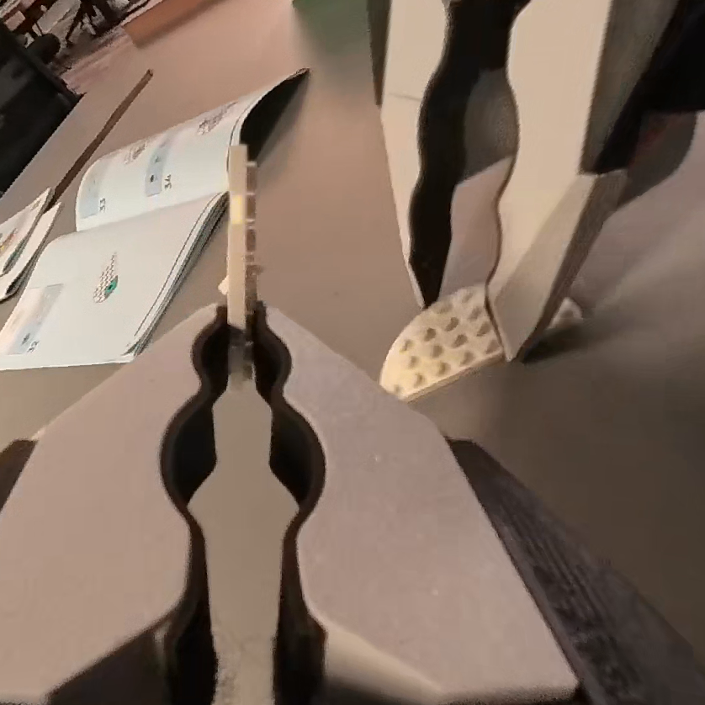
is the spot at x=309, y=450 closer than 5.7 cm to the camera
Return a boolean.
false
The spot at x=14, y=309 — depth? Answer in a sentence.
Looking through the camera, the spot at x=14, y=309 is about 46.9 cm away.
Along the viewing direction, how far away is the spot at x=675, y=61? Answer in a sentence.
In camera coordinates, the spot at x=675, y=61 has a depth of 16.6 cm.
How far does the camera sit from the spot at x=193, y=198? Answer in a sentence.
The spot at x=193, y=198 is at a depth of 41.8 cm.
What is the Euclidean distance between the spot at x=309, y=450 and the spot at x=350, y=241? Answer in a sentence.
The distance of the spot at x=309, y=450 from the spot at x=350, y=241 is about 21.2 cm.
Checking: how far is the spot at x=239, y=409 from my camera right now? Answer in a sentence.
In camera coordinates, the spot at x=239, y=409 has a depth of 26.3 cm.
